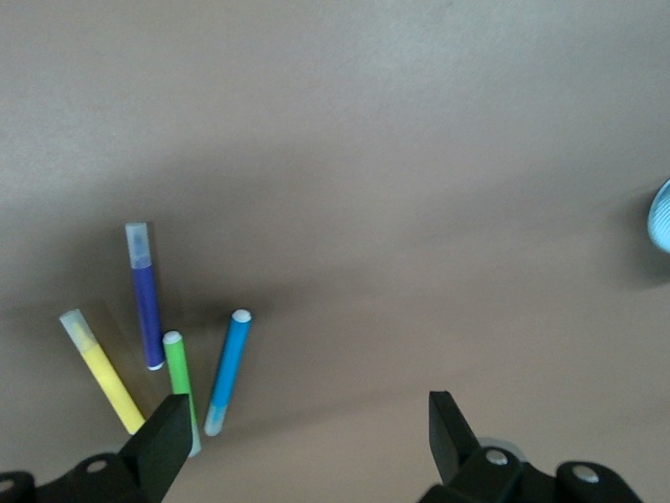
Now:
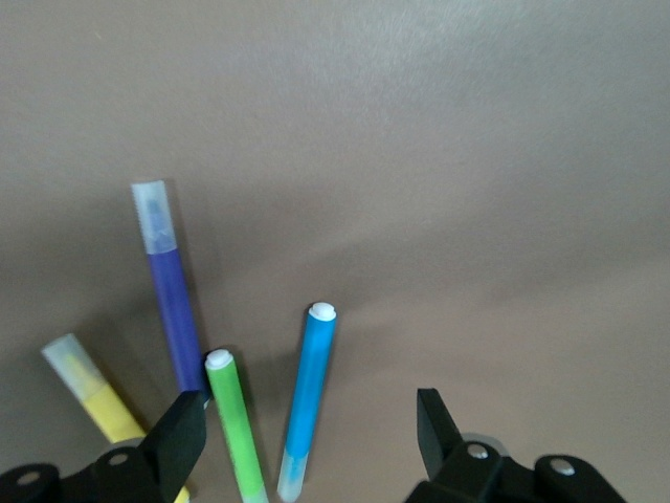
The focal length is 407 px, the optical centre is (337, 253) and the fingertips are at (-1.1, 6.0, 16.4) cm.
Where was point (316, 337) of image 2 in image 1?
[234, 337]
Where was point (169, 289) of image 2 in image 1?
[142, 290]
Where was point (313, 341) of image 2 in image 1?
[232, 340]
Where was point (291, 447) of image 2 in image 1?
[214, 401]
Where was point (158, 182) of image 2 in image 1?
[143, 224]
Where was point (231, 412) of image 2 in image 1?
[177, 371]
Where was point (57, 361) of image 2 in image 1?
[67, 325]
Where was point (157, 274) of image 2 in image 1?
[136, 281]
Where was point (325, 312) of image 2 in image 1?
[243, 316]
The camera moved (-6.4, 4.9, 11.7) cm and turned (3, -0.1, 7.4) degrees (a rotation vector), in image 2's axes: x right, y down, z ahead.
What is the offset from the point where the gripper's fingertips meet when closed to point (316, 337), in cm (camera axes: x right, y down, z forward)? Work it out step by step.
In image 1: (234, 337)
Lens distortion: small
Corrected for the turn = (234, 337) rotated by (-3, 0.1, -7.4) degrees = (247, 372)
Shift in x = 247 - 316 = -69 px
Pixels from centre = 247 - 337 = -90 px
Depth = (focal length * move right - pixels from centre * move ahead) / shift = (407 * (-6.4) - (-90) * 11.7) / (-69) = (-2604.8 - (-1053)) / (-69) = -1551.8 / (-69) = 22.5 cm
Right of the camera = (x - centre x) * depth / focal length = (316 - 337) * 22.5 / 407 = -1.2 cm
Down from the camera = (y - centre y) * depth / focal length = (337 - 253) * 22.5 / 407 = 4.6 cm
From the fingertips = (right, down, depth) - fingertips = (-1.2, 4.6, 22.5) - (-1.1, 6.0, 16.4) = (-0.1, -1.4, 6.1) cm
If I closed now, would that point be between the fingertips? no
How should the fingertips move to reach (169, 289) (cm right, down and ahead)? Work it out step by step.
In image 1: (142, 290)
Lens distortion: small
Corrected for the turn = (142, 290) rotated by (-3, 0.1, -7.4) degrees = (149, 337)
Shift in y = 337 - 289 = 48 px
Pixels from centre = 337 - 253 = 84 px
Depth = (focal length * move down - pixels from centre * move ahead) / shift = (407 * 4.9 - 84 * 11.7) / 48 = (1994.3 - 982.8) / 48 = 1011.5 / 48 = 21.1 cm
Right of the camera = (x - centre x) * depth / focal length = (169 - 337) * 21.1 / 407 = -8.7 cm
Down from the camera = (y - centre y) * depth / focal length = (289 - 253) * 21.1 / 407 = 1.9 cm
From the fingertips = (right, down, depth) - fingertips = (-8.7, 1.9, 21.1) - (-1.1, 6.0, 16.4) = (-7.6, -4.1, 4.7) cm
If I closed now, would that point be between the fingertips? no
